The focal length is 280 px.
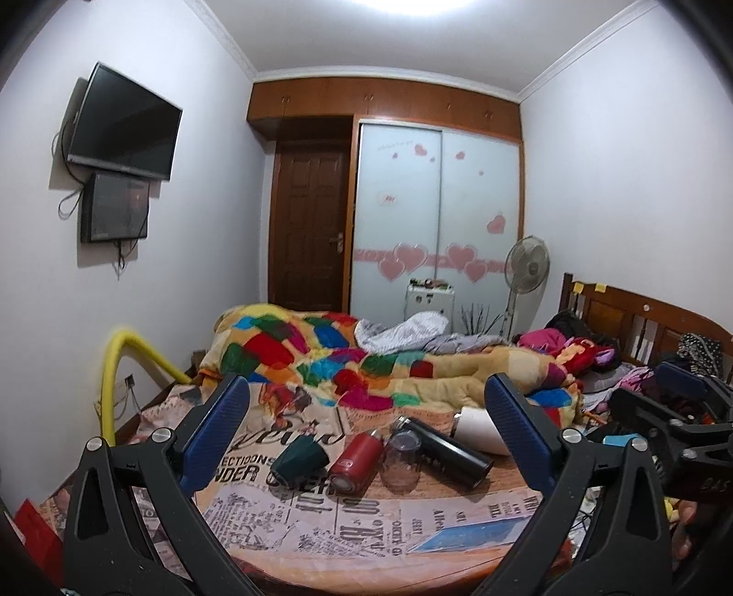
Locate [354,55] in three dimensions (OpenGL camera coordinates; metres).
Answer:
(-0.102, 1.994, -1.705)

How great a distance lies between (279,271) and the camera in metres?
2.965

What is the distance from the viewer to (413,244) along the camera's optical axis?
2.306 m

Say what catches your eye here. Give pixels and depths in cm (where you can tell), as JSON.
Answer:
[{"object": "dark green cup", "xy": [299, 457], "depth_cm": 39.2}, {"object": "yellow tube", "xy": [110, 367]}, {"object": "newsprint-patterned cloth", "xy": [321, 514], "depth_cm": 33.4}, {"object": "black flask", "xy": [447, 450], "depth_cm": 41.5}, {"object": "white bottle", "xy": [477, 430], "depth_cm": 45.2}, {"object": "red bottle", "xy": [355, 461], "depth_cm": 39.2}]

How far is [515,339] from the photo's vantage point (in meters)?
1.597

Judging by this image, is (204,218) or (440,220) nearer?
(204,218)

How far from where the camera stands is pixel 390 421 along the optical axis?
2.238 ft

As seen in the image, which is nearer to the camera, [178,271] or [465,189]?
[178,271]

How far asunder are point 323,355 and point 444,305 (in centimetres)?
120.8

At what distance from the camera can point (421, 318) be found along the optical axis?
129.6 cm

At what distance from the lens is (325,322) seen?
1.269 meters

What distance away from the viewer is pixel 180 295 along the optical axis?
1.512 metres

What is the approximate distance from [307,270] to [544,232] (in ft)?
7.606

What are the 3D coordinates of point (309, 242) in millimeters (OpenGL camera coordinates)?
(-601, 559, -2891)

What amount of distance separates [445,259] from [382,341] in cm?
135.1

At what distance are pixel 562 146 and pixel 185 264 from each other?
9.039ft

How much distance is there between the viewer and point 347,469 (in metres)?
0.372

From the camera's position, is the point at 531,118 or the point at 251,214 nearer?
the point at 531,118
